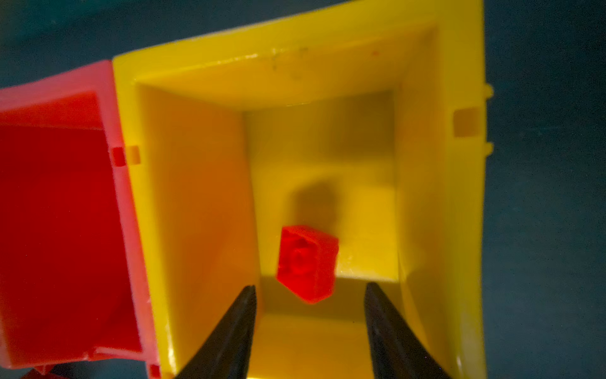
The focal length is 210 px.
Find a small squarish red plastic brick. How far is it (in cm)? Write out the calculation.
Pixel: (308, 262)
Opposite edges: (278, 261), (335, 267)
Apparent size = √((335 − 278)² + (267 − 261)²) = 57 px
Physical size ≈ 3.4 cm
Distance = focal length × physical size ÷ apparent size = 210 × 3.4 ÷ 57 = 12.5 cm
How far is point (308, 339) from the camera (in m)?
0.14
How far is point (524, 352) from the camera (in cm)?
13.1
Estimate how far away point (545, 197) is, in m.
0.12
